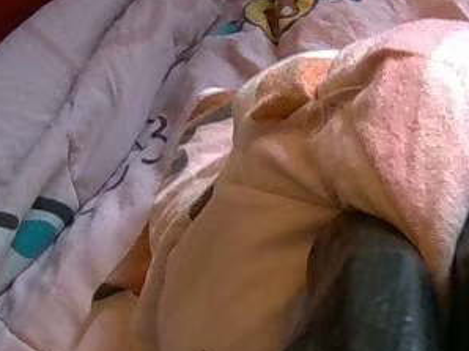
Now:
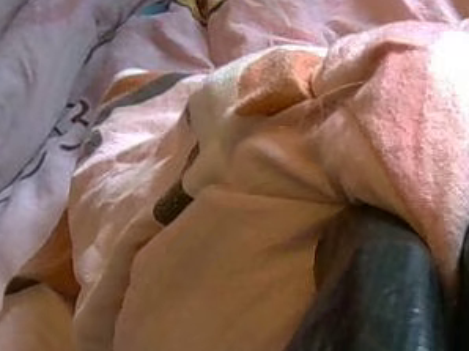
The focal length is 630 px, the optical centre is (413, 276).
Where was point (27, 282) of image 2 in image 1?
[113, 289]
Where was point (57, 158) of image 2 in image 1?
[138, 171]
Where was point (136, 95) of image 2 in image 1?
[217, 113]
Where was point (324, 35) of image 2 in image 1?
hidden
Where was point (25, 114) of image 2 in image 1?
[110, 129]
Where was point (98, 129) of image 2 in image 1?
[183, 148]
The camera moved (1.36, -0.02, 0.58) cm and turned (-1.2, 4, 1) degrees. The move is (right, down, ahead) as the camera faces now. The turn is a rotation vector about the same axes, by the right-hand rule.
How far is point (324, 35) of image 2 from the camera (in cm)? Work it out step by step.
In image 1: hidden, so can't triangulate
Depth ≈ 48.6 cm
